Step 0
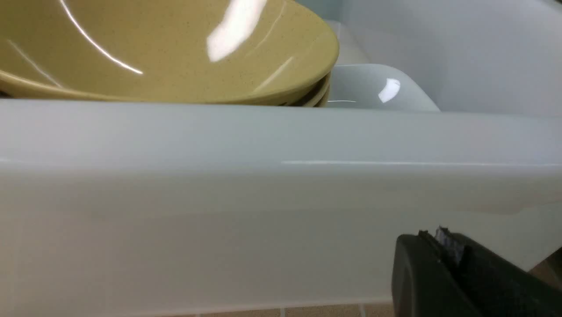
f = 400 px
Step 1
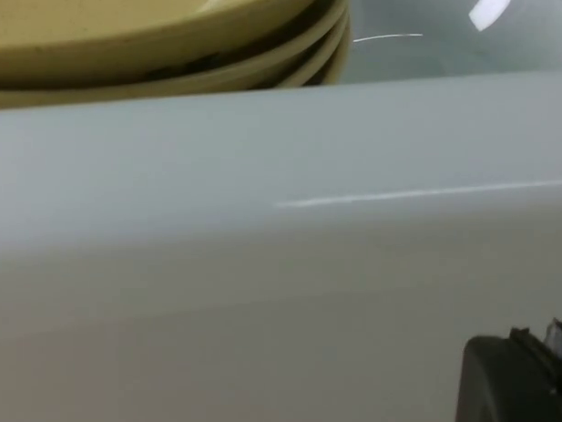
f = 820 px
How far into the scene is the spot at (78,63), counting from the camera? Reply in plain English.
The spot at (78,63) sits about 172 millimeters away.
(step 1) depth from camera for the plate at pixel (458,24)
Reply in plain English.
The camera is 378 millimeters from the plate at pixel (458,24).
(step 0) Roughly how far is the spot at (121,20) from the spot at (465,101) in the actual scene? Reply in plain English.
That's roughly 292 millimeters.
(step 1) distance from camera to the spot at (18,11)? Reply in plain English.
Approximately 317 millimeters.
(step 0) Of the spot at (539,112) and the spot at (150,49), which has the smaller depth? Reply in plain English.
Going with the spot at (539,112).
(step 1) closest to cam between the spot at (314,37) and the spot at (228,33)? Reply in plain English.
Pretty sure it's the spot at (228,33).
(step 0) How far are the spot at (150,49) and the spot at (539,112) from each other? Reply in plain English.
My estimate is 293 millimeters.
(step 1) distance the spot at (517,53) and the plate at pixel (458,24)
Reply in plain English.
31 millimeters or so.
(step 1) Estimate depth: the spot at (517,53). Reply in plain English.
Maybe 363 millimeters.
